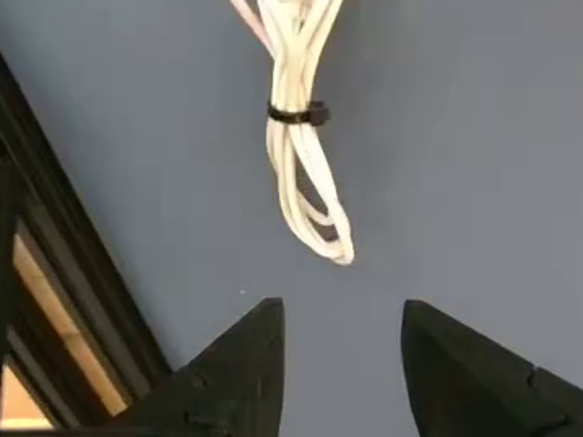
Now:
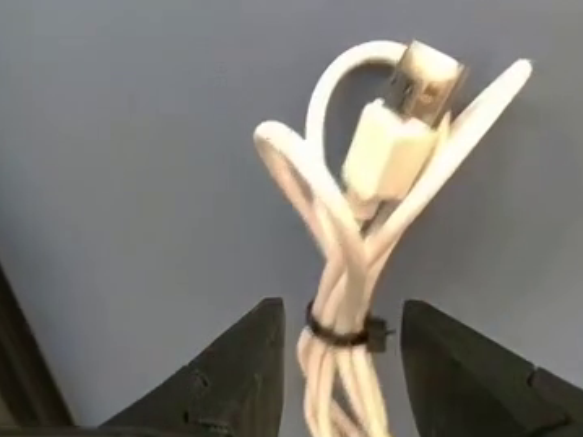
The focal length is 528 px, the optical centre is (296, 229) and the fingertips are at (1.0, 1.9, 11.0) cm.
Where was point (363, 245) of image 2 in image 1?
[298, 37]
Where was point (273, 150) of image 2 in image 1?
out of view
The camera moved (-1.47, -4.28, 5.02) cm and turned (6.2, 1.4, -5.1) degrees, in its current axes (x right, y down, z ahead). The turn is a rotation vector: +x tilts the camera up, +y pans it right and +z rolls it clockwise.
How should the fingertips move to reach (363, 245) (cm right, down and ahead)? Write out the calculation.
Same point in image 1: (298, 37)
Lens distortion: small
With the camera's turn undone = (298, 37) rotated by (-6.2, -1.4, 5.1) degrees = (299, 100)
Disparity in y = 100 - 245 = -145 px
Pixels from centre = 100 - 229 = -129 px
Depth = (focal length × move down - pixels from centre × move ahead) / disparity = (528 × (-4.28) - (-129) × 5.02) / (-145) = (-2259.84 - (-647.58)) / (-145) = -1612.26 / (-145) = 11.1 cm
Right of the camera = (x - centre x) × depth / focal length = (363 - 296) × 11.1 / 528 = 1.4 cm
Down from the camera = (y - centre y) × depth / focal length = (245 - 229) × 11.1 / 528 = 0.3 cm
Offset = (right, down, depth) - fingertips = (1.4, 0.3, 11.1) - (1.0, 1.9, 11.0) = (0.4, -1.6, 0.1) cm
Would closing now pinch that exact spot? maybe
